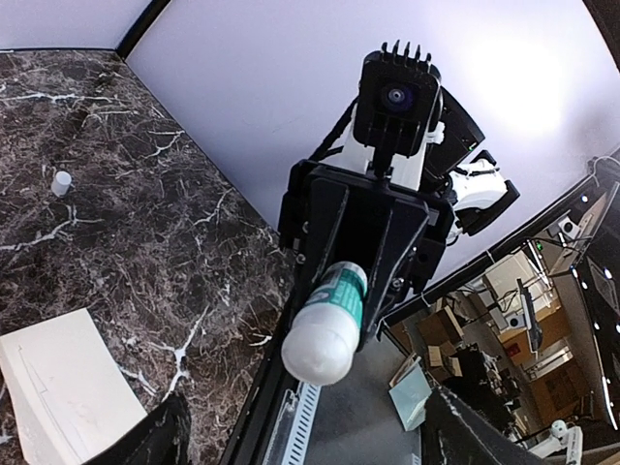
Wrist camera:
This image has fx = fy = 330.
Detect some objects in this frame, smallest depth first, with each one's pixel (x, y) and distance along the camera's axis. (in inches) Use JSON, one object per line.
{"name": "small white cap", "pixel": [315, 355], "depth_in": 3.7}
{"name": "small white cap", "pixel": [61, 182], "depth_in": 13.7}
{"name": "cardboard box", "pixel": [411, 390], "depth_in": 30.0}
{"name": "cardboard box", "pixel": [441, 362], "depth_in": 122.8}
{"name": "cardboard box", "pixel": [442, 326], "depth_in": 136.6}

